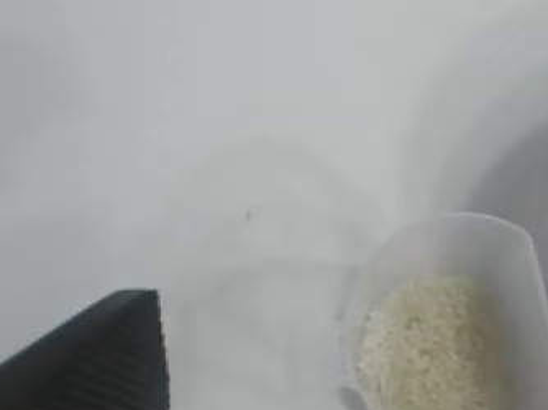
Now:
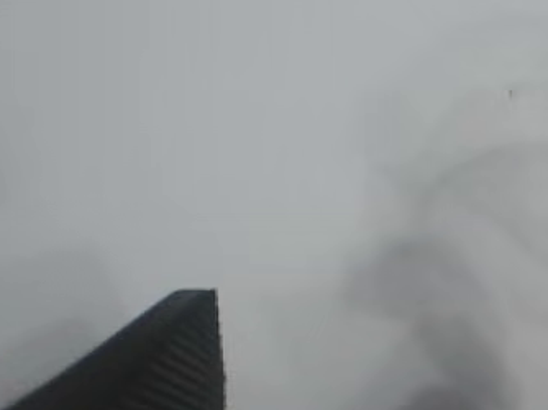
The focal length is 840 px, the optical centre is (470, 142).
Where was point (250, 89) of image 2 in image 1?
[37, 251]
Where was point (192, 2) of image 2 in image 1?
out of view
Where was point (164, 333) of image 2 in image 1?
on the gripper
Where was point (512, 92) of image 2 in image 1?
[240, 232]
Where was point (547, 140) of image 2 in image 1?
[265, 271]
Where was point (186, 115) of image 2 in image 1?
out of view
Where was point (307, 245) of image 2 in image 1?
hidden
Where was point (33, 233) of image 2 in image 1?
out of view
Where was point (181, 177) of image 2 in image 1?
out of view
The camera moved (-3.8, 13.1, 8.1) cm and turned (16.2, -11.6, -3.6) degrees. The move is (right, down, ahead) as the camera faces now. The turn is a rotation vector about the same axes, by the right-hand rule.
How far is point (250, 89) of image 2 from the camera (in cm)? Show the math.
Match in image 1: (37, 251)
Lens distortion: small
Corrected for the turn = (37, 251) rotated by (-16.2, 11.6, 3.6) degrees = (199, 466)
Disparity in y = 466 - 89 = 377 px
Pixels from centre = 466 - 142 = 324 px
Depth = (focal length * move down - pixels from centre * move ahead) / disparity = (840 * 13.1 - 324 * 8.1) / 377 = (11004 - 2624.4) / 377 = 8379.6 / 377 = 22.2 cm
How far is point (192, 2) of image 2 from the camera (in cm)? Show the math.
Match in image 1: out of view, so can't triangulate
Estimated depth ≈ 24.4 cm
